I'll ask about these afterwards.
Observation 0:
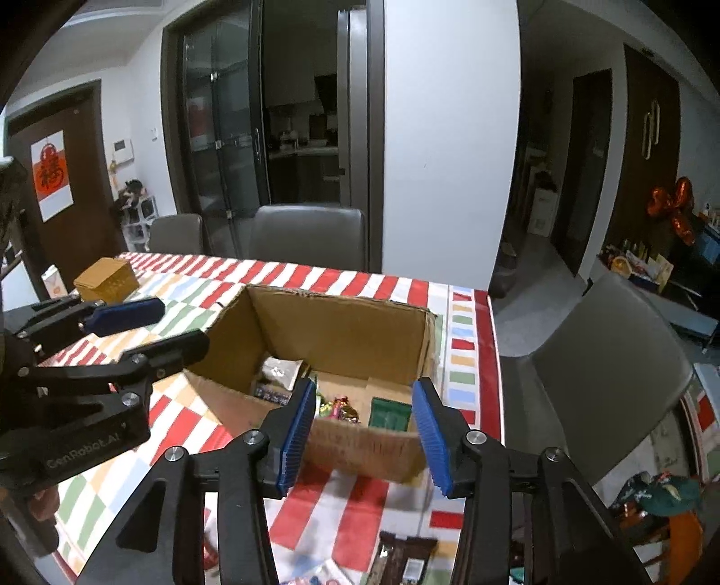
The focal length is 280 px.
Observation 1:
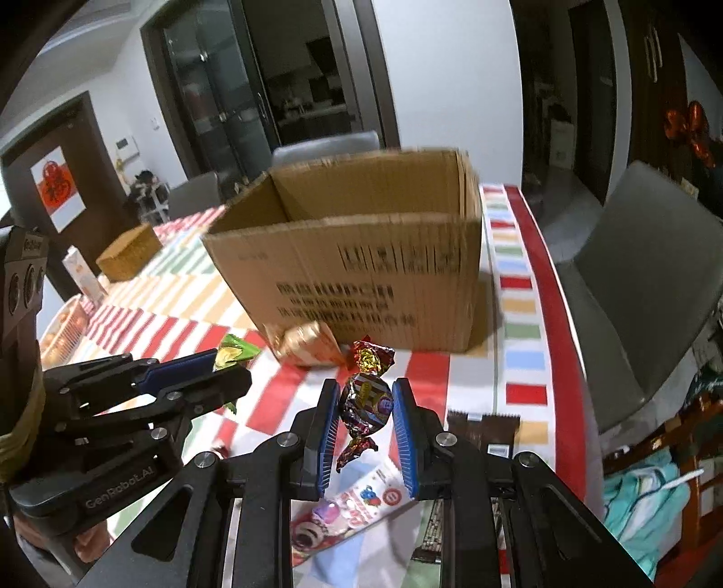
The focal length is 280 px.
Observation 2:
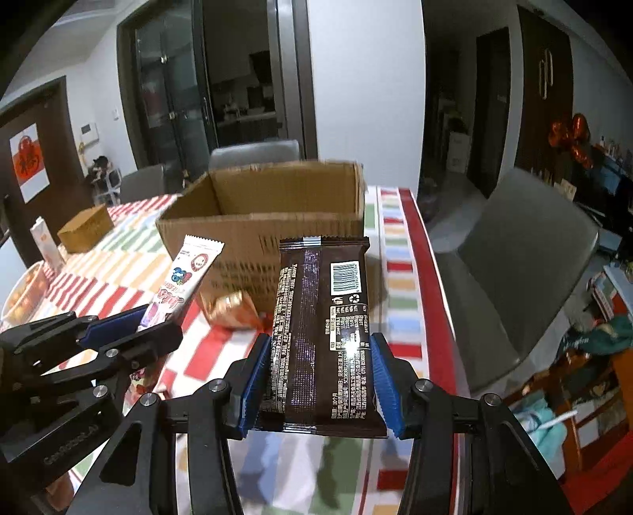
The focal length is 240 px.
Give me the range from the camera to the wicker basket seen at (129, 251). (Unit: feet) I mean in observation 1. It's roughly 1.8 feet from the lens.
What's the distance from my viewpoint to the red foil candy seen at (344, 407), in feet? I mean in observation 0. Depth: 1.1 feet.
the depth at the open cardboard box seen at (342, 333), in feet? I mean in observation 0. Roughly 1.1 feet from the viewpoint.
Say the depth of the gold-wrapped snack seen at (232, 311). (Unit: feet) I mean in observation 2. About 0.9 feet from the camera.
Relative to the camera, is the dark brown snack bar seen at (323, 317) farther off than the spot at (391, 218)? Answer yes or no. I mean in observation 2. No.
